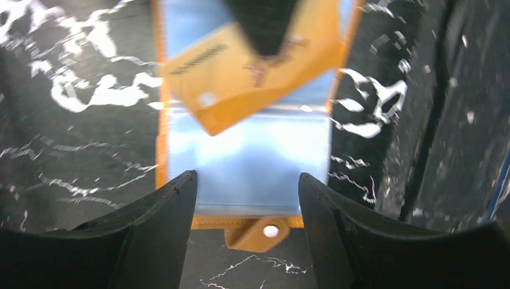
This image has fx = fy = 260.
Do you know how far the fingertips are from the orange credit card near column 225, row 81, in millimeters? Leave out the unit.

56

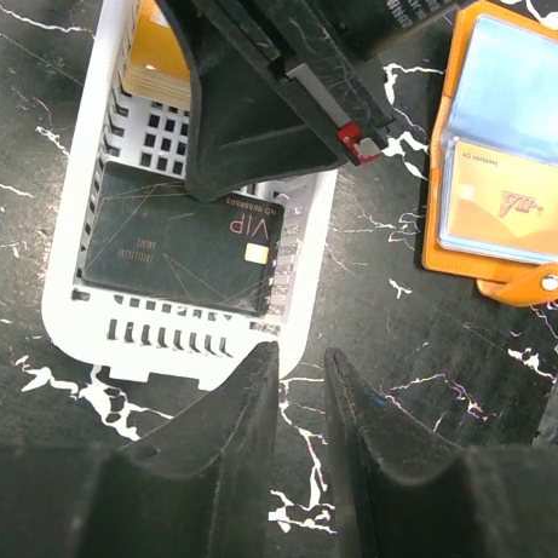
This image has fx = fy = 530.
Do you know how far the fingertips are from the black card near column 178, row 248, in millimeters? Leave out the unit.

117

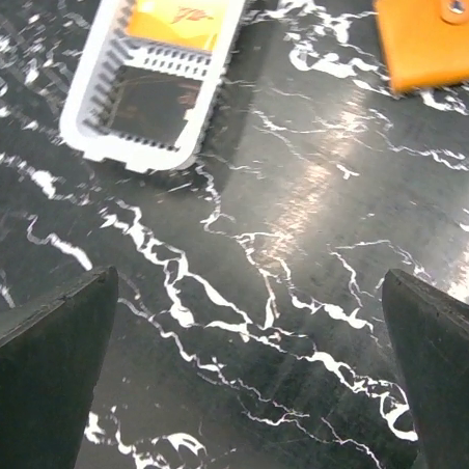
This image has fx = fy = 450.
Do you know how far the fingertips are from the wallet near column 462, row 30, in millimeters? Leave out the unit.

270

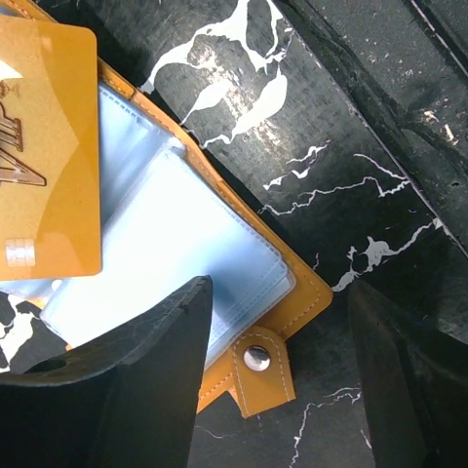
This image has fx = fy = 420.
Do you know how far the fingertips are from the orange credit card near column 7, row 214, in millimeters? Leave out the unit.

93

